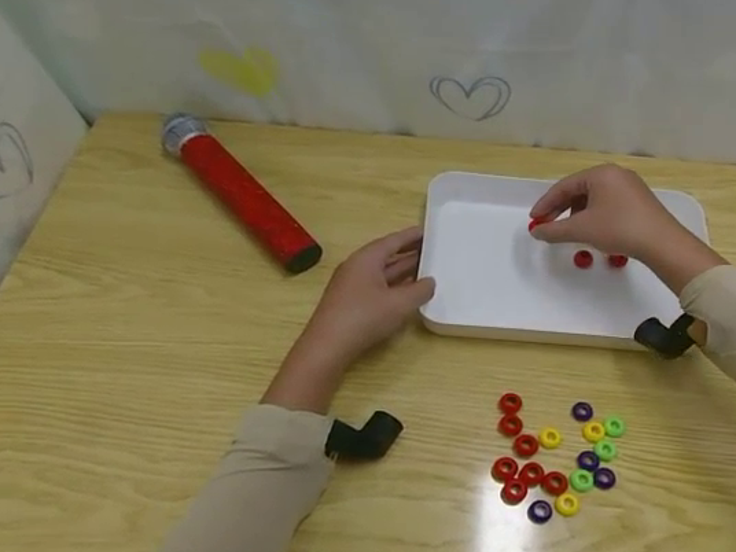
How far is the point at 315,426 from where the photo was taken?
45.3cm

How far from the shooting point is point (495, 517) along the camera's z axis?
470mm

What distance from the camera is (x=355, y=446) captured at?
1.563 ft

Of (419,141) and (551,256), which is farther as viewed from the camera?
(419,141)

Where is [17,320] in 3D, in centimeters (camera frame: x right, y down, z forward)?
(-28.9, 4.1, 58.9)

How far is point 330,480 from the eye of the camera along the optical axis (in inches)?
19.31

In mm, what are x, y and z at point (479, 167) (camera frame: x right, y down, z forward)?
(122, -132, 685)

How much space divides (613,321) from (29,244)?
538 millimetres

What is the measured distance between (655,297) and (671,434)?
0.500 feet

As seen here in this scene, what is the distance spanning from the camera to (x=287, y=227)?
600 mm

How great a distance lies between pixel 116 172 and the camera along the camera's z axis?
2.232ft

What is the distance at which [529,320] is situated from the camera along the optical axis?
0.563m

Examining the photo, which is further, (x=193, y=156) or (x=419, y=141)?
(x=419, y=141)

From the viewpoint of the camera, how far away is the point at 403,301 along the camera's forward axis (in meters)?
0.509

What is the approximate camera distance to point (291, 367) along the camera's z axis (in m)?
0.467

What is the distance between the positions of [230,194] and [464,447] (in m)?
0.338

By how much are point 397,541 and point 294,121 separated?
0.488m

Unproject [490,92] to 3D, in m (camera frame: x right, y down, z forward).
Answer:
(0.122, -0.202, 0.621)

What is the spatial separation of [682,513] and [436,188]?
393 mm

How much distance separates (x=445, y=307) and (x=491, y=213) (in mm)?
129
